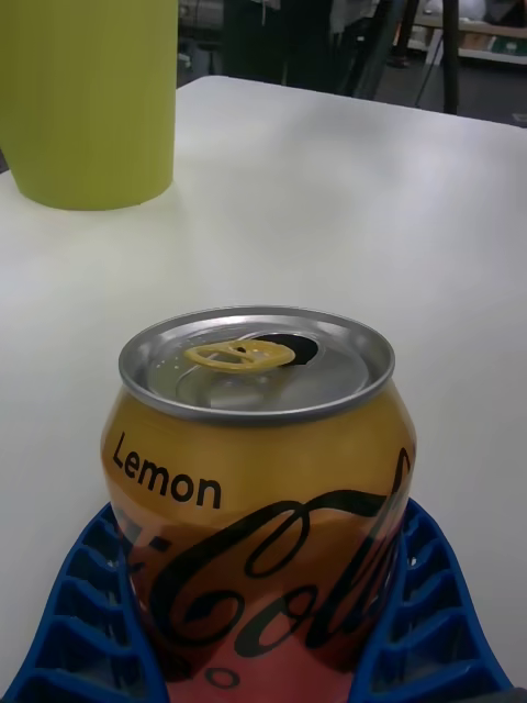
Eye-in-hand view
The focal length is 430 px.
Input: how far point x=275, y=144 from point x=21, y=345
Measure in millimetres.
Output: It's about 452 millimetres.
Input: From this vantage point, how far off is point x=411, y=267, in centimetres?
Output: Depth: 37.9 centimetres.
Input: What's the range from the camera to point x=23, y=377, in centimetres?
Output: Roughly 25.6 centimetres from the viewpoint.
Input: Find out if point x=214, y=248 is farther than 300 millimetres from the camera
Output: Yes
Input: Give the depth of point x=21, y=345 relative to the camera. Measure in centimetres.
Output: Point x=21, y=345 sits about 27.5 centimetres away.
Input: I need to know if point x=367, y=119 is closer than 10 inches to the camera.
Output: No
